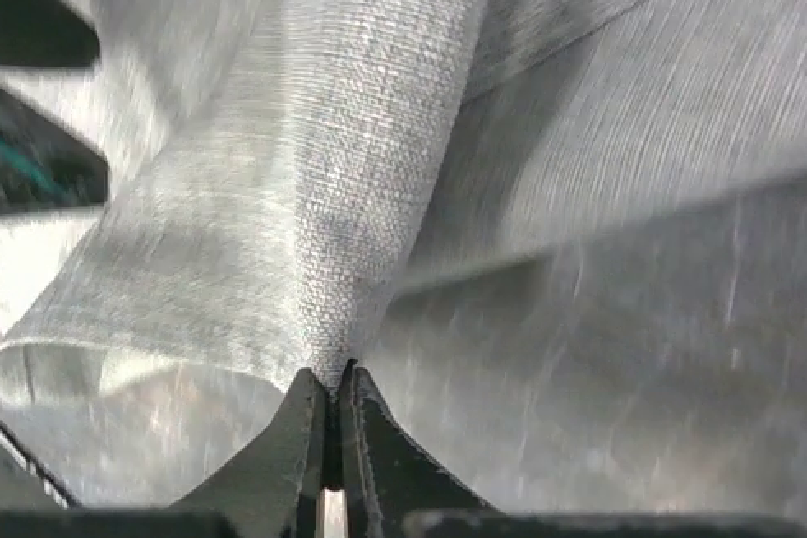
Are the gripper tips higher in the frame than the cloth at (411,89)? No.
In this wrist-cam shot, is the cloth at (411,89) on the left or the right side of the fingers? Right.
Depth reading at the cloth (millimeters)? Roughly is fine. About 132mm.
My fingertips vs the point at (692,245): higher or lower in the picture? Lower.
